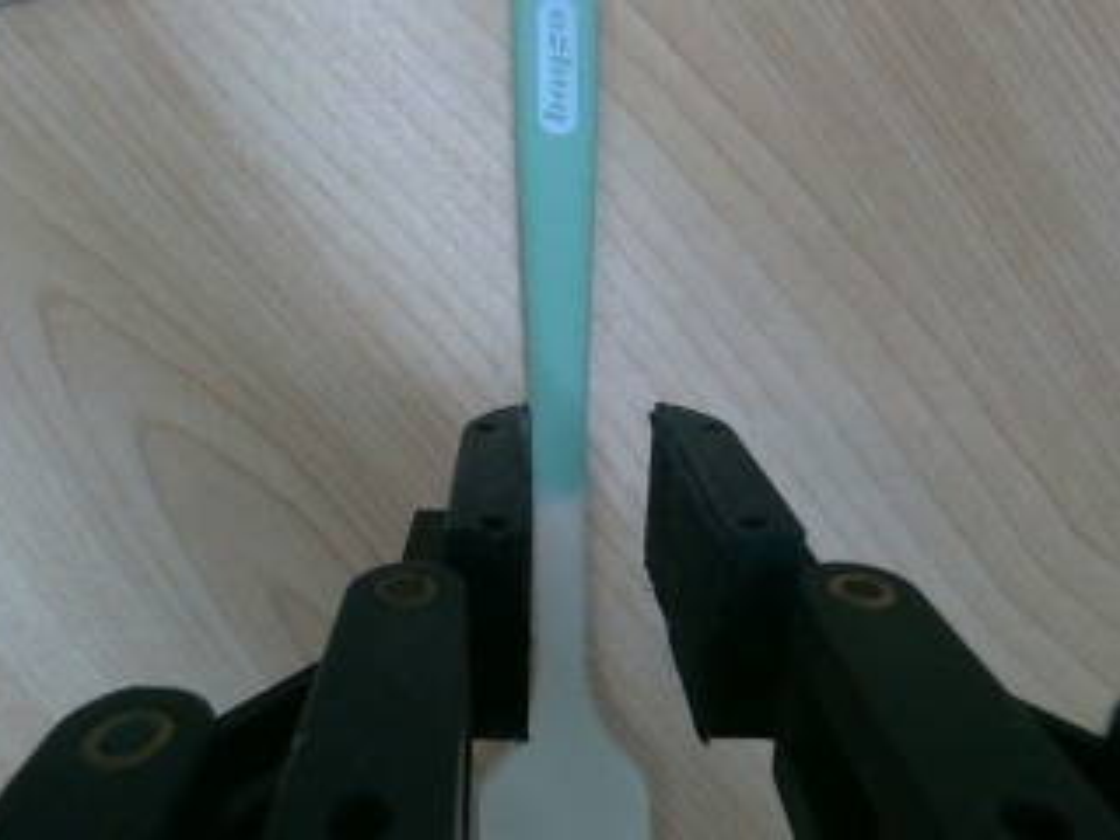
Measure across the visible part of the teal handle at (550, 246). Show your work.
True span ~ 1.3 cm
Edges: (523, 246), (593, 246)
Span in the image = 593 - 523 = 70 px
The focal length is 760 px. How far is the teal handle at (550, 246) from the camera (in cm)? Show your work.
Distance = focal length * true span / span in the image = 760 * 1.3 / 70 = 14.1 cm
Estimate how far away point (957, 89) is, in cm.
14.6
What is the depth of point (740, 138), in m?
0.143
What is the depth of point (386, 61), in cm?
13.9
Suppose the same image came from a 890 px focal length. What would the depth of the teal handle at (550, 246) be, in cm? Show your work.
Distance = focal length * true span / span in the image = 890 * 1.3 / 70 = 16.5 cm
